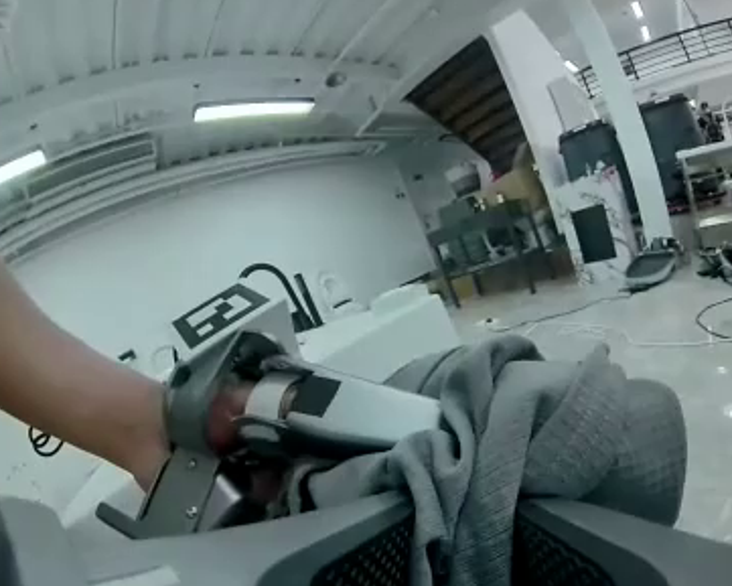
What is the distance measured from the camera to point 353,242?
174.38 inches

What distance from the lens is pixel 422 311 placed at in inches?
22.16

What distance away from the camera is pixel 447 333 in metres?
0.580

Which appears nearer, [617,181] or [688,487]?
[688,487]

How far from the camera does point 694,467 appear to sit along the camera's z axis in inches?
13.18

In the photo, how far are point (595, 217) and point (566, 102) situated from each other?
215.9 centimetres

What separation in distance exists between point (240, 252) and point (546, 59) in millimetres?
4380

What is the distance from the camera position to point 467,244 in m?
3.235

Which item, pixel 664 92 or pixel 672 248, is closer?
pixel 672 248

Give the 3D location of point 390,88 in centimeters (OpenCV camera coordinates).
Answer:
(14.4, -235.4, 335.0)

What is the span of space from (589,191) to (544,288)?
2.955ft

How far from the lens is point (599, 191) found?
5.462ft

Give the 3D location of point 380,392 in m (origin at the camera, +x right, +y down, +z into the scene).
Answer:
(0.004, 0.039, 0.120)

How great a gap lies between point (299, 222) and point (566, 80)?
3.648 metres

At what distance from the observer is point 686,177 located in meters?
1.351

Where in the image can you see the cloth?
[493,485]

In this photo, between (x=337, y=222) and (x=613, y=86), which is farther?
(x=337, y=222)

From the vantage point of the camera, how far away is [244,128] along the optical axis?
350.6 cm
